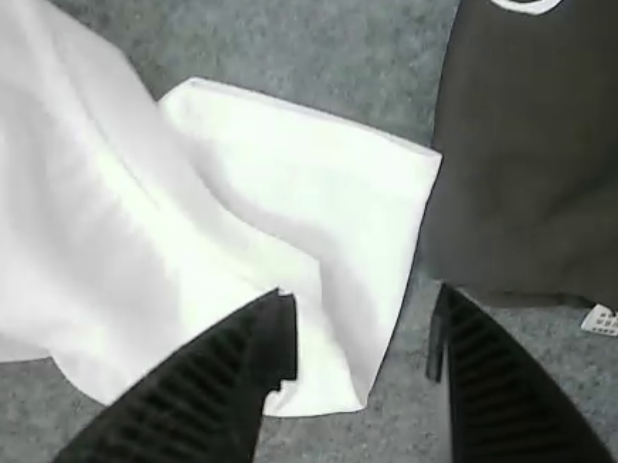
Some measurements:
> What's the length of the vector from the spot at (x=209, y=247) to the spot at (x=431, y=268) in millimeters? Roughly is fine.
Approximately 76mm.
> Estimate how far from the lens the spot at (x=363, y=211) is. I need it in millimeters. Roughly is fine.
The depth is 228mm.
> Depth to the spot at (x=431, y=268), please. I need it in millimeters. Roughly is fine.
The depth is 217mm.
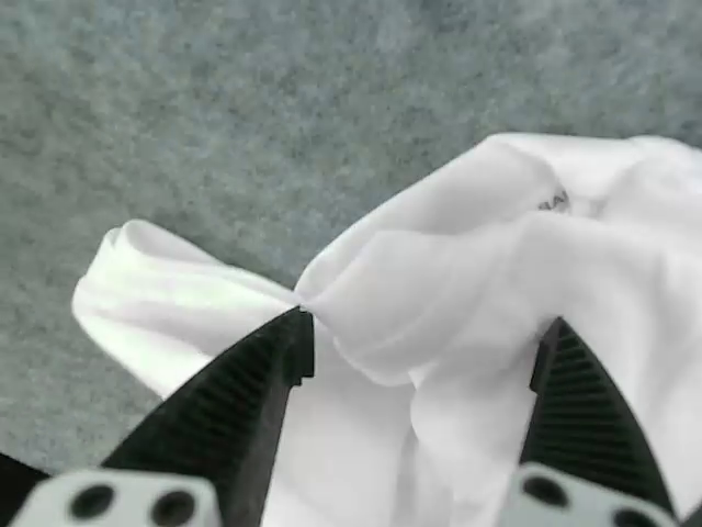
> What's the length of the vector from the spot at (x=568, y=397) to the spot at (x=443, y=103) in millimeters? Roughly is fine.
Approximately 67mm.
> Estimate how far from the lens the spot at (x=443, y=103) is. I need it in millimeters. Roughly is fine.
The depth is 112mm.
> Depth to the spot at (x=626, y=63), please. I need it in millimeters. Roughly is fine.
The depth is 103mm.
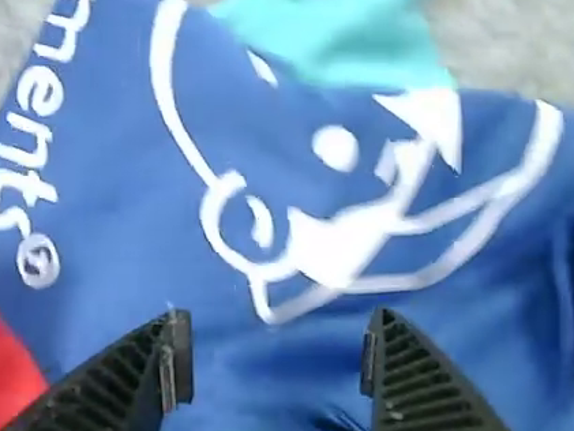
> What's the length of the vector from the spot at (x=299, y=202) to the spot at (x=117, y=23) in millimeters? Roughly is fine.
Approximately 73mm.
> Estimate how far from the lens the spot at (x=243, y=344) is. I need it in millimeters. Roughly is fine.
The depth is 174mm.
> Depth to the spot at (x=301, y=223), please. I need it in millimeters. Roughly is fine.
The depth is 175mm.
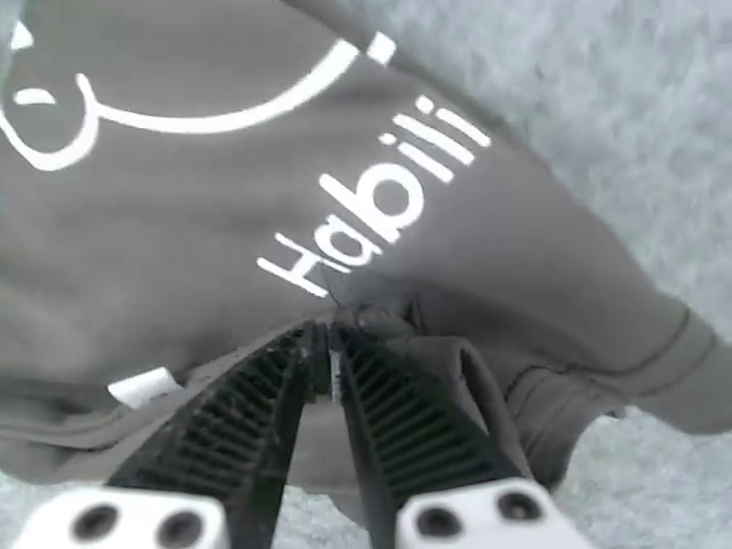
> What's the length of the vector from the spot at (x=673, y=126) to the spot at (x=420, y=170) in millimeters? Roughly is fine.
Approximately 63mm.
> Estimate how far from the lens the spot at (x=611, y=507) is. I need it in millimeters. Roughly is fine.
The depth is 195mm.
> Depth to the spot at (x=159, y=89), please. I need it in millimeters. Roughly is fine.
The depth is 124mm.
